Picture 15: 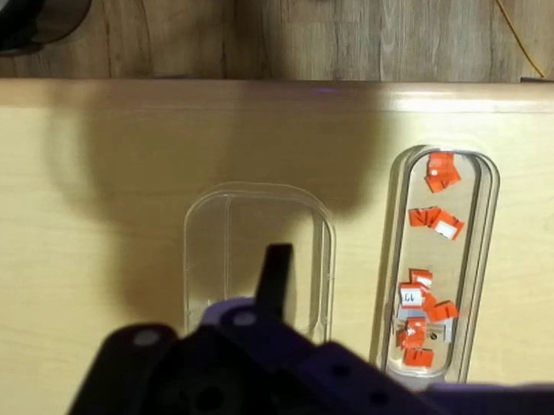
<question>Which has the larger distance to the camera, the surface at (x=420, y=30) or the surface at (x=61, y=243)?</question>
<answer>It's the surface at (x=420, y=30).</answer>
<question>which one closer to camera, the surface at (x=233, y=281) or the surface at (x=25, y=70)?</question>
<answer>Should be the surface at (x=233, y=281).</answer>
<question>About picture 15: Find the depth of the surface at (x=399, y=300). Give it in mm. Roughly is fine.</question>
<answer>Its depth is about 550 millimetres.</answer>
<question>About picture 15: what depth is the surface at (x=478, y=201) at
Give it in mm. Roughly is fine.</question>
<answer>The depth is 516 millimetres.</answer>
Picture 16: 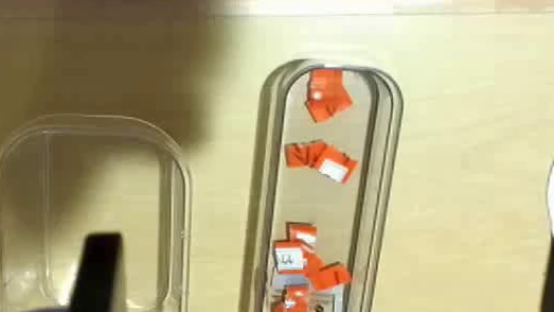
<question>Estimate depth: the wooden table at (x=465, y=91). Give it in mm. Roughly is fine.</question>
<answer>It's about 584 millimetres away.</answer>
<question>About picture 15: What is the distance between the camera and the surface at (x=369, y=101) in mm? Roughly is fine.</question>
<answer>Somewhere near 509 millimetres.</answer>
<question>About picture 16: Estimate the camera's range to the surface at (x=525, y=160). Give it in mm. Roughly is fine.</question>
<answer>Estimated at 603 millimetres.</answer>
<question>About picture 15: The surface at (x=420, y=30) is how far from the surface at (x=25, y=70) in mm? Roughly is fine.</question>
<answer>My estimate is 891 millimetres.</answer>
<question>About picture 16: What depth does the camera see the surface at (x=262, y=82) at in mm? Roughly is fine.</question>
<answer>Somewhere near 567 millimetres.</answer>
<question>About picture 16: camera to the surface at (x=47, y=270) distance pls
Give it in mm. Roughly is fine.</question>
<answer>That's 592 millimetres.</answer>
